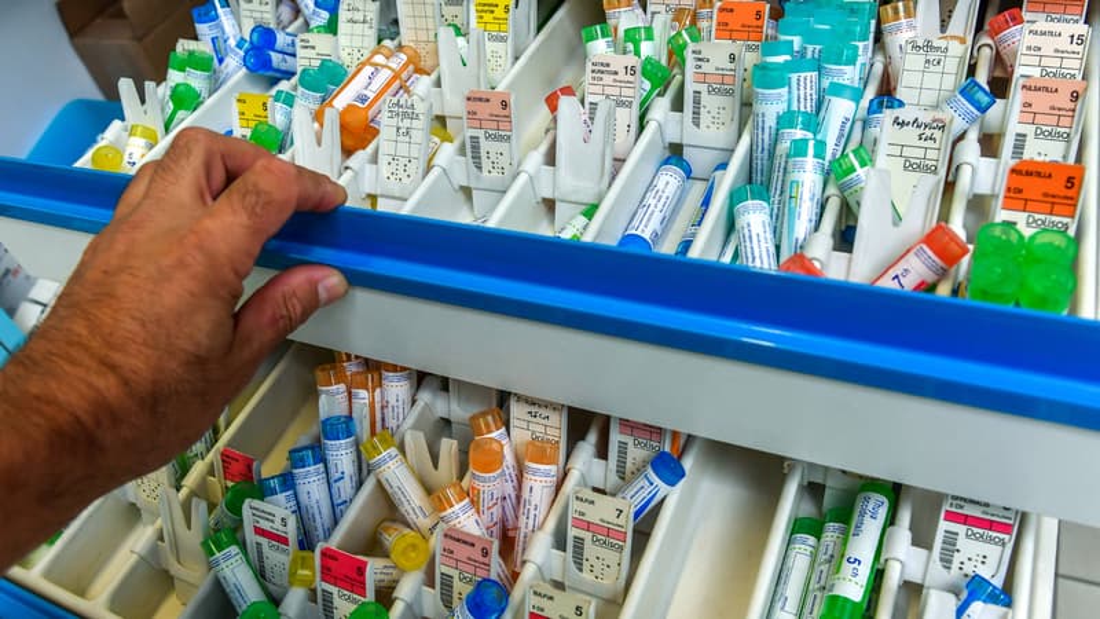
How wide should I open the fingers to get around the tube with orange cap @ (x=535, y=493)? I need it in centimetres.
1.6
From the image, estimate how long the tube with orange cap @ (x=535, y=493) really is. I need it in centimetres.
6.7
